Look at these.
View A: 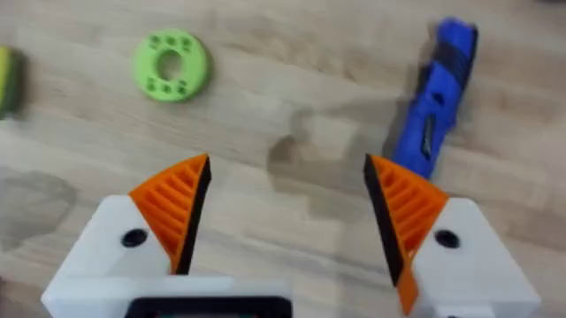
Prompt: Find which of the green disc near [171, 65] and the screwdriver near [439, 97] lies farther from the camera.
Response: green disc

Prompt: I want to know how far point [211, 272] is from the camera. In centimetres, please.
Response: 42.8

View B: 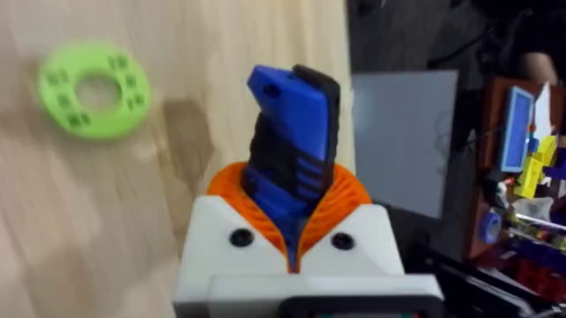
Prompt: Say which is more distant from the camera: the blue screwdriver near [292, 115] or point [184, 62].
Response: point [184, 62]

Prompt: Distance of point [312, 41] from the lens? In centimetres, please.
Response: 46.8

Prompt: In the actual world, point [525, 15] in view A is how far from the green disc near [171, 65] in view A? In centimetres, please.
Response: 42.9

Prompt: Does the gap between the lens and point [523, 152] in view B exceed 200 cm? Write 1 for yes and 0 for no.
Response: 0

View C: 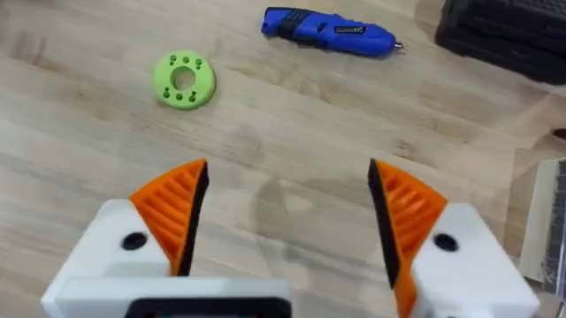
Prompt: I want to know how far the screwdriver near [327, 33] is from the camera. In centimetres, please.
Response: 48.2

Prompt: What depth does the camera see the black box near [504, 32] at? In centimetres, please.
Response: 45.4

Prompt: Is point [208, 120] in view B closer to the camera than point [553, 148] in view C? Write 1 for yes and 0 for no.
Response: 1

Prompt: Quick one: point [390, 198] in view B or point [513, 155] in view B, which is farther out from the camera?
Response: point [390, 198] in view B

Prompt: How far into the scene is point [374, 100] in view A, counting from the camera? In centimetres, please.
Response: 39.5

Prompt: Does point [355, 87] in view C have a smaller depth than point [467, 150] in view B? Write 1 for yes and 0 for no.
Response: 1

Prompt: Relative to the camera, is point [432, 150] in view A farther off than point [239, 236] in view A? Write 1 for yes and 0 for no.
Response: 0

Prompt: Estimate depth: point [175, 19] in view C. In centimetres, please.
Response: 51.3

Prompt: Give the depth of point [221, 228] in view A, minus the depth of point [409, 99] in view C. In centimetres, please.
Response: -10.0

